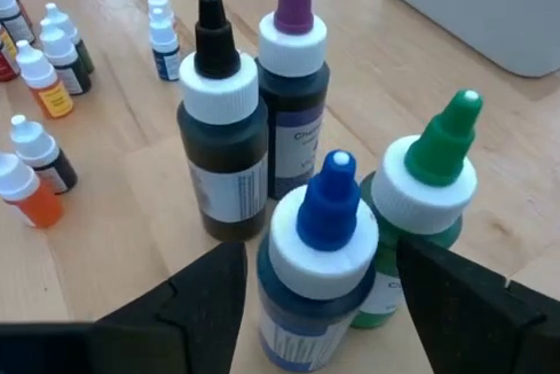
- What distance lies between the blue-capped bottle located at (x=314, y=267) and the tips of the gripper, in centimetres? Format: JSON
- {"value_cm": 2.2}
